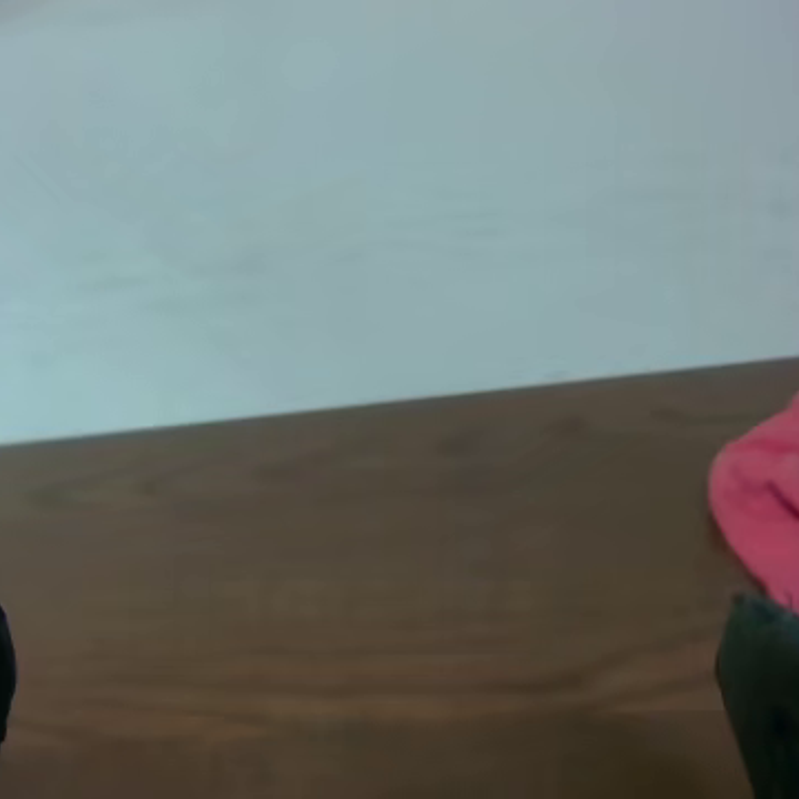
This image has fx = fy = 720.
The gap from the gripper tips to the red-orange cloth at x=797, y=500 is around four hundred seven millimetres.
